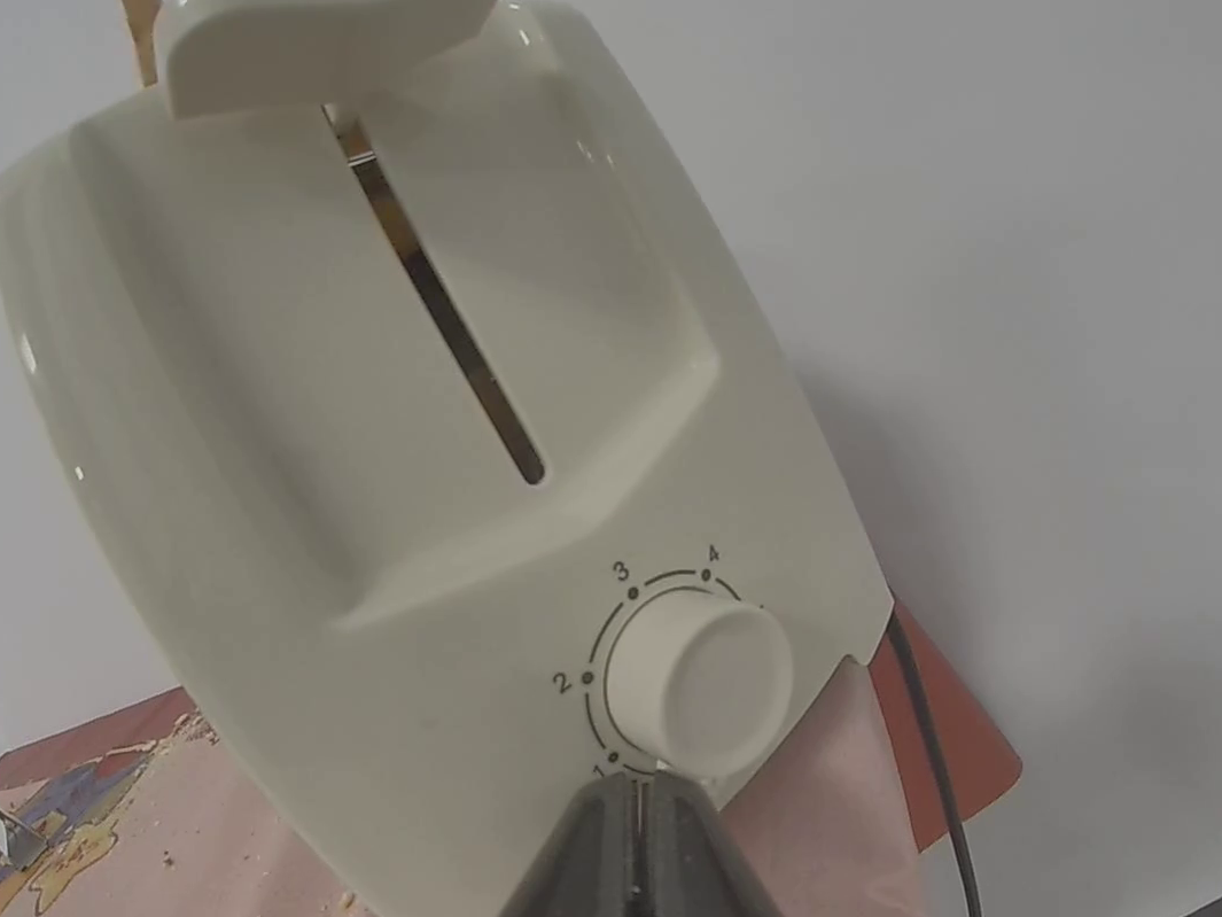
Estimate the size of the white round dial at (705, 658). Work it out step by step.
Actual size ≈ 2.7 cm
Edges: (661, 767), (731, 596)
Size in the image = √((731 − 661)² + (767 − 596)²) = 185 px
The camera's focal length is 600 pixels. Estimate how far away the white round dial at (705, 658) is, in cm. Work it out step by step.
Distance from the camera = focal length × actual size / size in the image = 600 × 2.7 / 185 = 8.8 cm
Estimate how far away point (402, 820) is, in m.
0.07
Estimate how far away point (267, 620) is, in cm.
6.6
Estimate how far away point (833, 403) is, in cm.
27.3
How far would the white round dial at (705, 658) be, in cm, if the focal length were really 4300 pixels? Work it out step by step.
Distance from the camera = focal length × actual size / size in the image = 4300 × 2.7 / 185 = 62.8 cm
